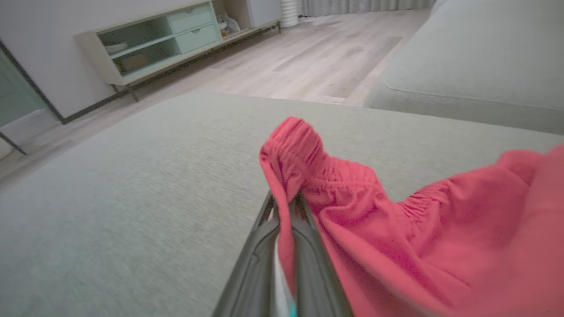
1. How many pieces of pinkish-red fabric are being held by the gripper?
One piece
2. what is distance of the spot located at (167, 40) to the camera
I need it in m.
In this image, the depth of the spot located at (167, 40) is roughly 1.745 metres.
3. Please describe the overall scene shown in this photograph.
A dark gripper holds a gathered section of pinkish-red fabric above a pale grey upholstered surface. Behind it is a room with light wood-look flooring, a long low storage unit against a white wall, and grey curtains in the distance. Another pale upholstered piece of furniture stands on the right.
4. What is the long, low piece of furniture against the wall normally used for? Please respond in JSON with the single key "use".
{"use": "storing and displaying household items"}
